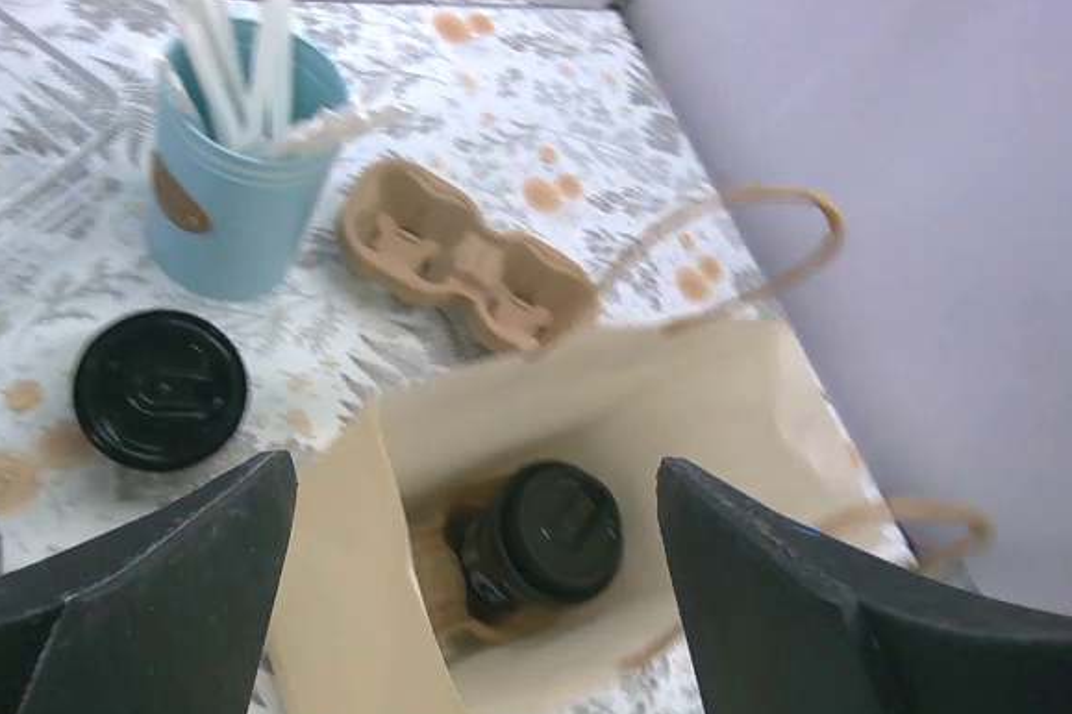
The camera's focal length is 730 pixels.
If the image were rotated by 180 degrees, would the takeout coffee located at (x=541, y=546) lie to the right or left of the black lid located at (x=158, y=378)?
left
If the takeout coffee and the cup swapped places, would the takeout coffee end up farther right in the picture?
no
With image rows numbered from the top starting at zero, is the row number of the takeout coffee larger than that of the cup?
yes
